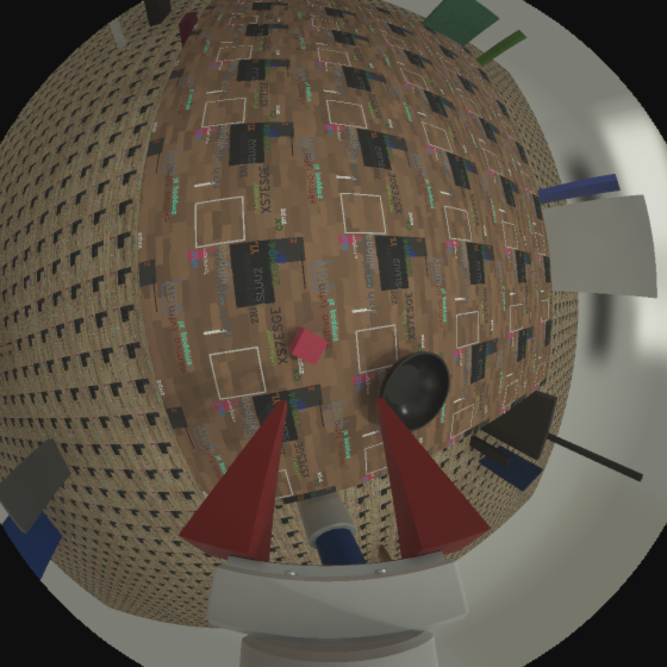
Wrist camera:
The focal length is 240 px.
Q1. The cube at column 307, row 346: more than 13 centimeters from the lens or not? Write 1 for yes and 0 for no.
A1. 1

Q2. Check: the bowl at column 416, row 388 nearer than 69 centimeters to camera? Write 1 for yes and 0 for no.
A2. 1

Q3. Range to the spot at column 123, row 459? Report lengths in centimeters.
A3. I'd estimate 88.7 centimeters.

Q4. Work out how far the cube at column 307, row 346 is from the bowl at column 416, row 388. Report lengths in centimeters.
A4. ~18.0 centimeters

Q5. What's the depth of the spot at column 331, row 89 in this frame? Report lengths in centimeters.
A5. Maybe 22.9 centimeters.

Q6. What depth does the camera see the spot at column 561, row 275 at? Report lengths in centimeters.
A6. It's 92.0 centimeters away.

